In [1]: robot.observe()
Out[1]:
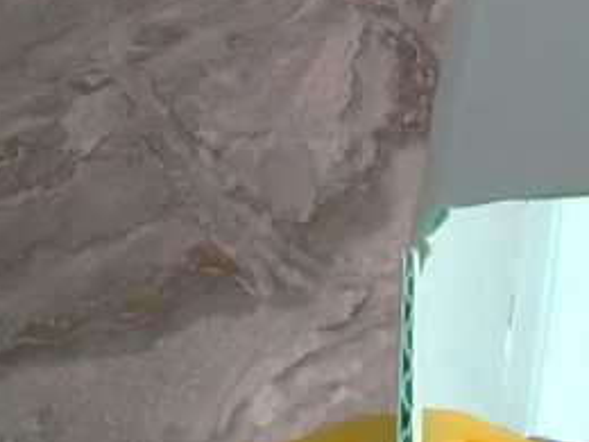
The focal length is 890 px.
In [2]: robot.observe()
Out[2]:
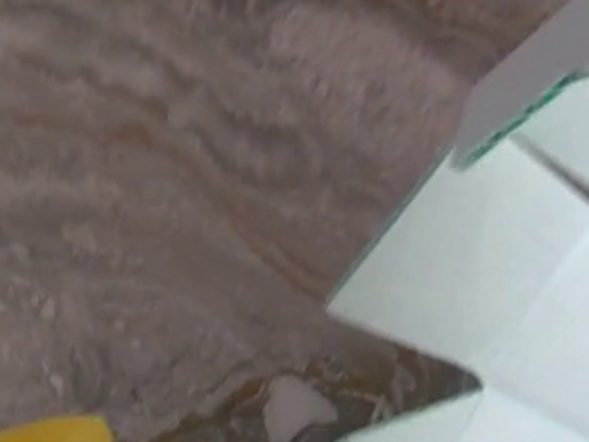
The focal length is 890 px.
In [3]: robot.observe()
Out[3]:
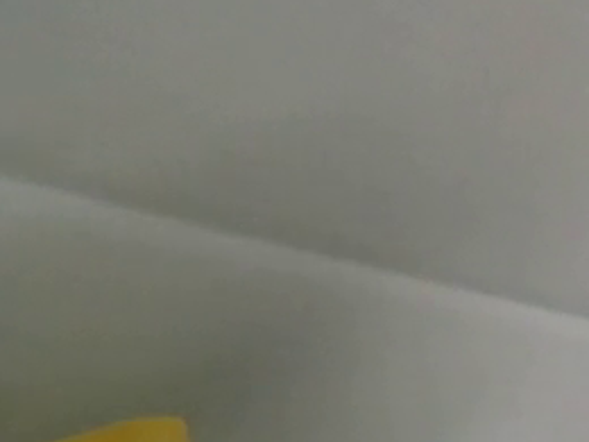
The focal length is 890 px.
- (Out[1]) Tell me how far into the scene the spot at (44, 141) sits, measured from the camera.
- 54.1 cm
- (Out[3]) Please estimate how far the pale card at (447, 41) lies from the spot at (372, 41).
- 0.9 cm
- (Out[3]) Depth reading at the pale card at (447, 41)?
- 9.7 cm
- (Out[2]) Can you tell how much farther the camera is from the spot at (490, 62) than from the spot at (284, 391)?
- 6.7 cm
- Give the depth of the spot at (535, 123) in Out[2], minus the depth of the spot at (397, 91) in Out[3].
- 3.7 cm
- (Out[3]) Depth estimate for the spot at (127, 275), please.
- 10.2 cm
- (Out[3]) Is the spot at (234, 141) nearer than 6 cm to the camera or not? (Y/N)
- N
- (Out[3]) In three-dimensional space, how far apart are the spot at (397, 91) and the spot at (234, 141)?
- 1.9 cm
